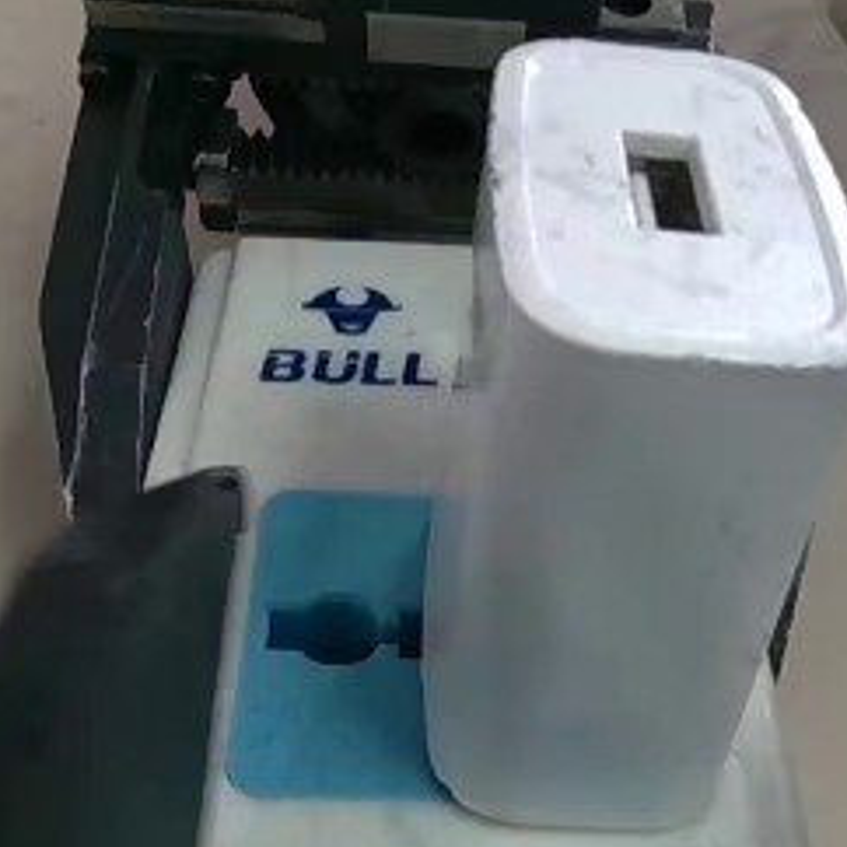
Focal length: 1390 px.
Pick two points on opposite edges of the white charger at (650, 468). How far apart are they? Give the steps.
Physical size ≈ 6.3 cm
Edge pixels: (601, 828), (708, 55)
Size in pixels = √((708 − 601)² + (828 − 55)²) = 780 px
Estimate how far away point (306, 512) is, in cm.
13.2
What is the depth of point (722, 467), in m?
0.09
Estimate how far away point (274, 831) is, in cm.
11.0
